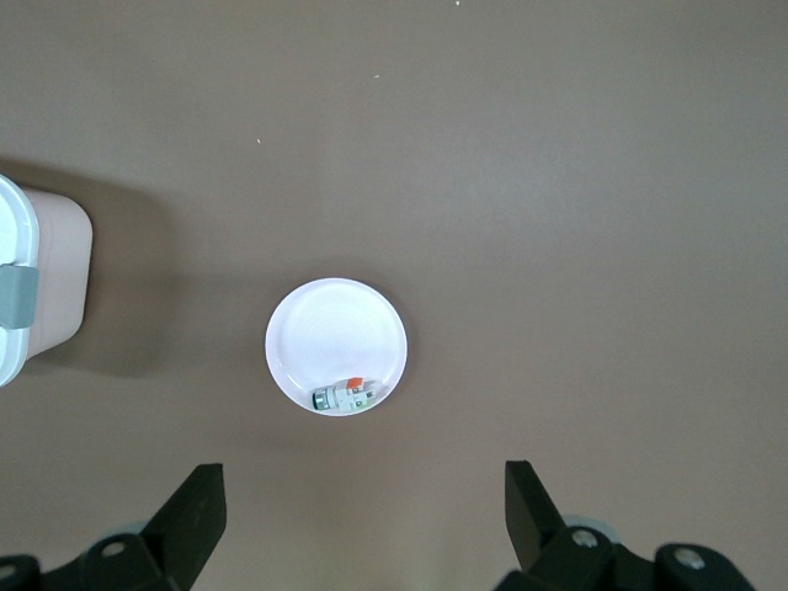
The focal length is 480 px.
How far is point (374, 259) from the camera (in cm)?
61.8
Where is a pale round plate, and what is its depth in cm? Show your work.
Position in the image: (335, 331)
Edge pixels: (266, 347), (406, 347)
Size in the image = 406 - 266 = 140 px
Actual size ≈ 18.4 cm
Depth = focal length · actual size / size in the image = 480 · 18.4 / 140 = 63.1 cm
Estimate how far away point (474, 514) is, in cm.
66.7
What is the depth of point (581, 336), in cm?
62.6
